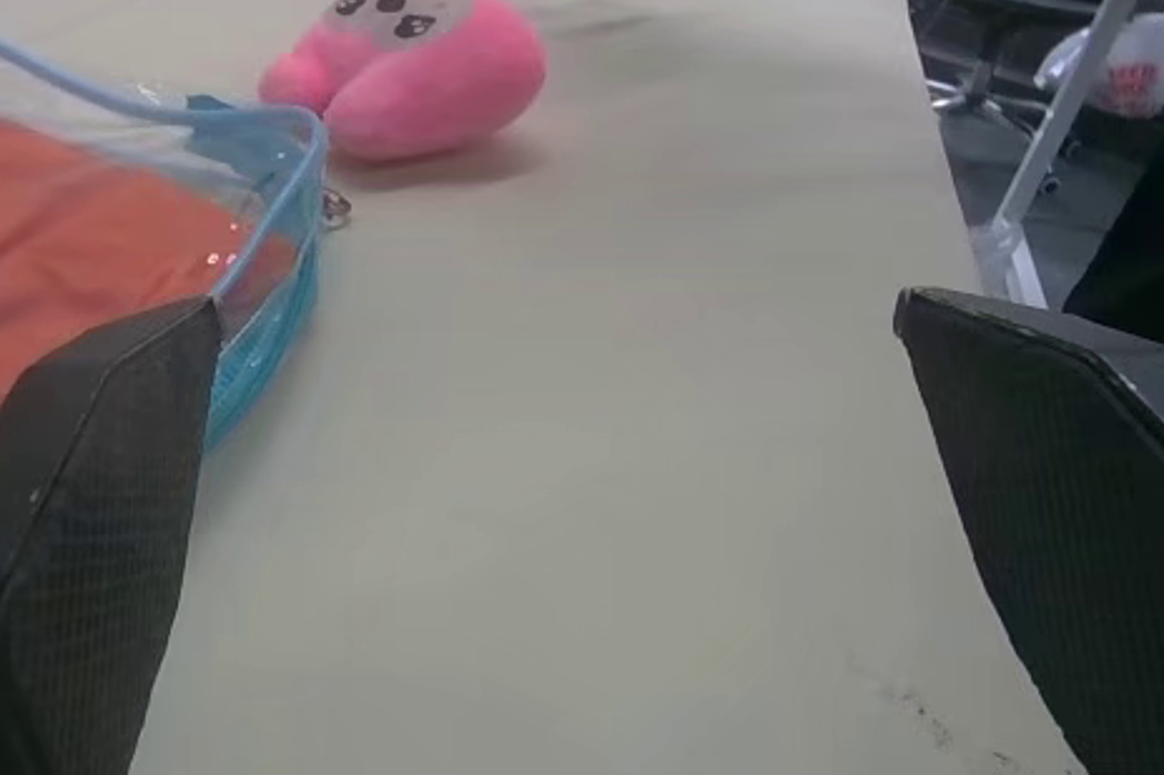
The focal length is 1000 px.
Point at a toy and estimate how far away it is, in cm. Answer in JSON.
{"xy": [420, 63], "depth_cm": 33.9}
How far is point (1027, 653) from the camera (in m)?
0.079
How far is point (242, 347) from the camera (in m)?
0.219
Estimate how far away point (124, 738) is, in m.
0.071
